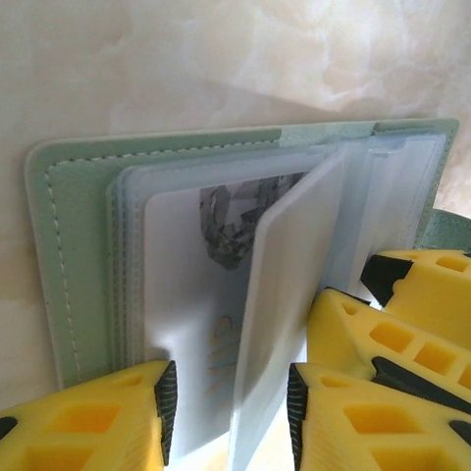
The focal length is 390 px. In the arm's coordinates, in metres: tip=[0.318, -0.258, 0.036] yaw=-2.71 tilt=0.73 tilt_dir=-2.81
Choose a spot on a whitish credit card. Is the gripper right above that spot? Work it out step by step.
Whitish credit card: pixel (188, 294)
Spot straight below the gripper: (204, 354)
Error right in the image ≈ -0.004 m
Error up in the image ≈ 0.020 m
Image right, in the arm's axes = (cos(yaw), sin(yaw)) = (cos(-2.71), sin(-2.71)) = (-0.908, -0.418)
Image up, in the arm's axes = (-sin(yaw), cos(yaw)) = (0.418, -0.908)
Move = error right × image right + error up × image up = -0.004 × (-0.908, -0.418) + 0.020 × (0.418, -0.908) = (0.012, -0.016) m
Goal = tip + move = (0.318, -0.258) + (0.012, -0.016) = (0.330, -0.274) m
Length of the move = √(0.012² + (-0.016)²) = 0.02000 m
Lined up (within 0.02 m)? 0.02000 ≥ 0.02, so no
